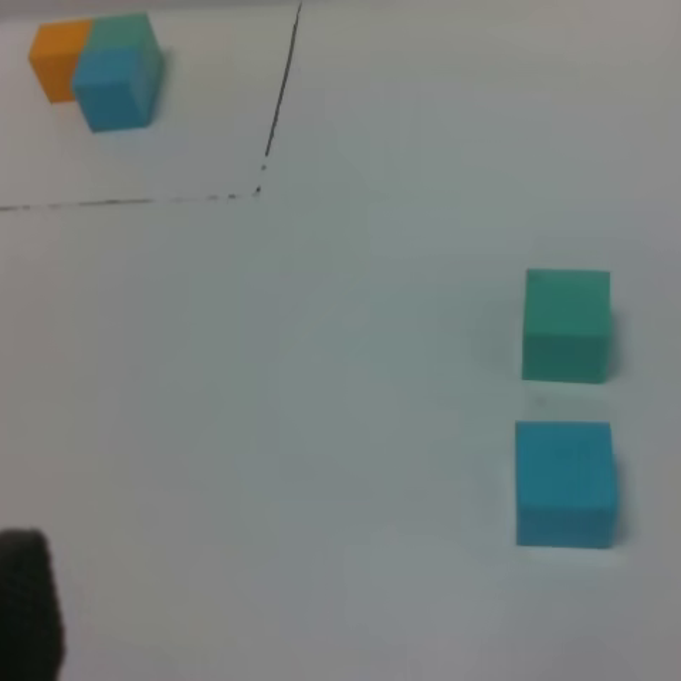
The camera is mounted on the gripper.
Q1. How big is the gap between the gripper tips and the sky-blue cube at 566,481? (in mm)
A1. About 245mm

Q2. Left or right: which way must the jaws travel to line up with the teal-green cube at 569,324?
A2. Right

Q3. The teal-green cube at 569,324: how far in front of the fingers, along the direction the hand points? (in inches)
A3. About 10.7in

